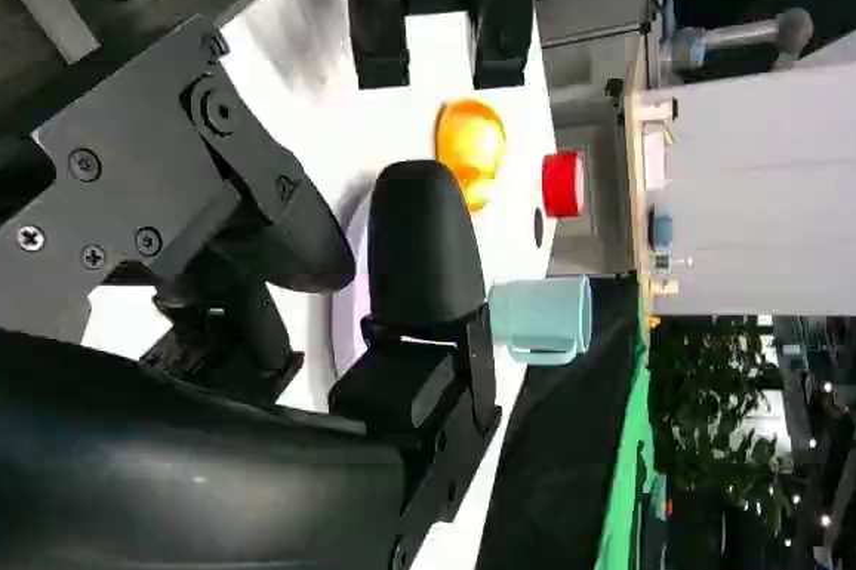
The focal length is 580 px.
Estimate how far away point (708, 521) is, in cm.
287.4
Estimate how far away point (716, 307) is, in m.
2.364
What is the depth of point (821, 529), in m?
4.704
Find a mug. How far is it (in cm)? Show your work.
Pixel: (541, 317)
Edges: (539, 279), (544, 364)
Size in the image = sqrt((544 - 539)^2 + (364 - 279)^2) = 85 px
True size ≈ 8.8 cm
Depth = focal length * true size / size in the image = 580 * 8.8 / 85 = 60.0 cm
